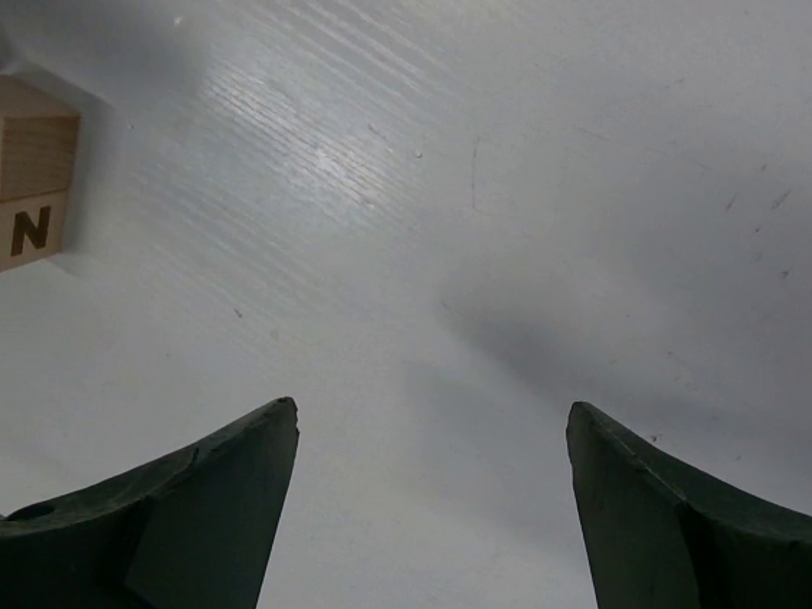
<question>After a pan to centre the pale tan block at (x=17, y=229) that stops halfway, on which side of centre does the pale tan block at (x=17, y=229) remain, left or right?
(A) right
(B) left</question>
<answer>(B)</answer>
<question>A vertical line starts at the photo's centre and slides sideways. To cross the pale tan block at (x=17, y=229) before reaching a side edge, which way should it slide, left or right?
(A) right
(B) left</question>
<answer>(B)</answer>
